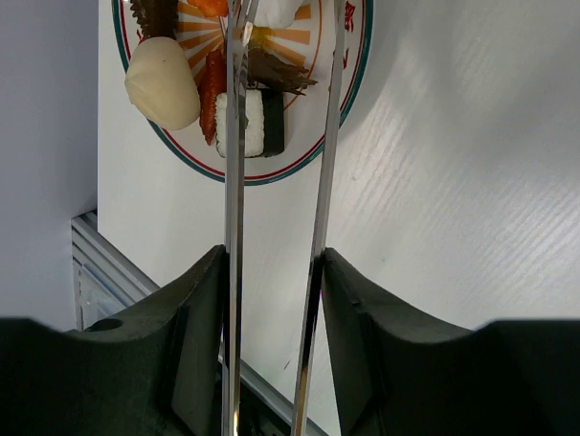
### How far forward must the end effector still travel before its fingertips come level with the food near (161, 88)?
Approx. 12.1 centimetres.

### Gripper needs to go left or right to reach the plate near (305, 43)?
Right.

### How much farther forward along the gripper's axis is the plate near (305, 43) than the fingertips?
Approx. 13.0 centimetres.

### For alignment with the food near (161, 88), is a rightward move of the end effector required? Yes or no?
No.

